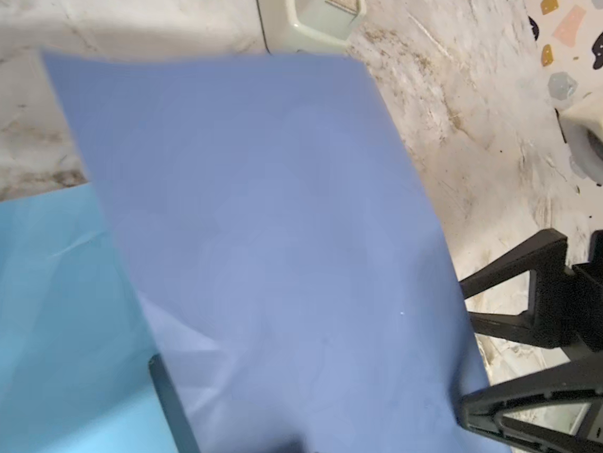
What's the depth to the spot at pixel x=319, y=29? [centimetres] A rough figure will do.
approximately 23 cm

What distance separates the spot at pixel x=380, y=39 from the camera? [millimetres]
approximately 315 mm

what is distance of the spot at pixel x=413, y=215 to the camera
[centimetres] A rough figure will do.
approximately 15 cm

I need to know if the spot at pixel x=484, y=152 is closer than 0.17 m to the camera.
no

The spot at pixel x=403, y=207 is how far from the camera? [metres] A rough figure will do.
approximately 0.15 m

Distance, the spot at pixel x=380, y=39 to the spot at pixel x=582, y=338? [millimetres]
approximately 244 mm

